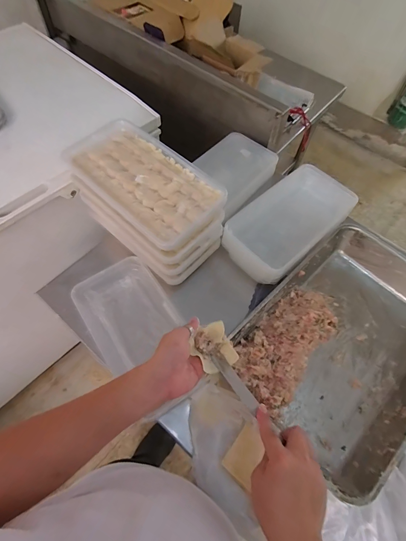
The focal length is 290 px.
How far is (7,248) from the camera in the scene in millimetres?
734

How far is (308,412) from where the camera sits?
0.59 meters

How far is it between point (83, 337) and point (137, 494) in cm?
33.8

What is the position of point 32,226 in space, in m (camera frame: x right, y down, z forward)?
(-0.433, -0.111, 0.739)

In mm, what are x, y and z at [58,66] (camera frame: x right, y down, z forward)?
(-535, -757, 1079)

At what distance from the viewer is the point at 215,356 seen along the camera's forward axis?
49.8 centimetres

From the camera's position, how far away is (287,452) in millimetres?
379

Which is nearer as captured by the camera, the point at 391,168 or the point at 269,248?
the point at 269,248

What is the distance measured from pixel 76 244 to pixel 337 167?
78.82 inches

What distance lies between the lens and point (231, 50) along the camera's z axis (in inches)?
42.89

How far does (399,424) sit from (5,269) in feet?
3.19

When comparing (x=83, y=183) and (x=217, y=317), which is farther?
(x=217, y=317)

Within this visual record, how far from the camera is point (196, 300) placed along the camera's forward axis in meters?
0.81

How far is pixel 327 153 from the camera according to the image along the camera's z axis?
2.12 meters

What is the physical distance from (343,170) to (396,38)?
95.2 cm

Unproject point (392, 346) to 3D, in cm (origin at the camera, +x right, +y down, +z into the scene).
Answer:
(42.6, 17.2, 65.4)

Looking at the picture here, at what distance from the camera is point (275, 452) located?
1.252 ft

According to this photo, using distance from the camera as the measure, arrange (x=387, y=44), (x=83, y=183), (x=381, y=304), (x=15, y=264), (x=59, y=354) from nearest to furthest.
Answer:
(x=83, y=183) → (x=381, y=304) → (x=15, y=264) → (x=59, y=354) → (x=387, y=44)

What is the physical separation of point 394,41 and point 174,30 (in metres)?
1.90

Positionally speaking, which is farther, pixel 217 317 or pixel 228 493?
pixel 217 317

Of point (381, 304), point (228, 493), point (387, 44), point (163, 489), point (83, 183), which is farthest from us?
point (387, 44)

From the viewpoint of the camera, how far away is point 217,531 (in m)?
0.35

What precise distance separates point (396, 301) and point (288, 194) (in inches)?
14.60
